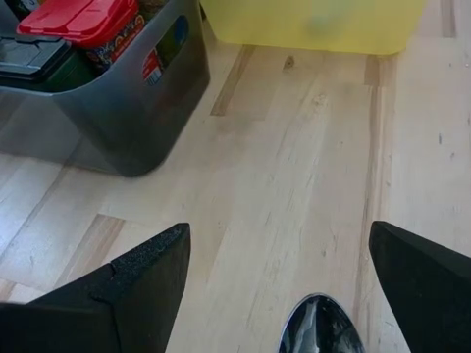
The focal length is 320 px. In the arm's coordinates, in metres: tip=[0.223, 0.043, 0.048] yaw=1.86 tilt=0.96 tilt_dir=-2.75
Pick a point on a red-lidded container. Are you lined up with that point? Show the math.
Red-lidded container: at (99, 24)
Going straight down, the gripper lands at: (290, 288)
Offset right in the image ≈ -0.090 m
Offset up in the image ≈ 0.121 m
Image right, in the arm's axes = (cos(yaw), sin(yaw)) = (cos(1.86), sin(1.86)) = (-0.285, 0.958)
Image up, in the arm's axes = (-sin(yaw), cos(yaw)) = (-0.958, -0.285)
Move = offset right * image right + offset up * image up = -0.090 * (-0.285, 0.958) + 0.121 * (-0.958, -0.285) = (-0.090, -0.121) m
Goal = tip + move = (0.223, 0.043) + (-0.090, -0.121) = (0.133, -0.078) m
Distance to move = sqrt((-0.090)^2 + (-0.121)^2) = 0.151 m
Lined up (within 0.02 m)? 0.151 >= 0.02, so no
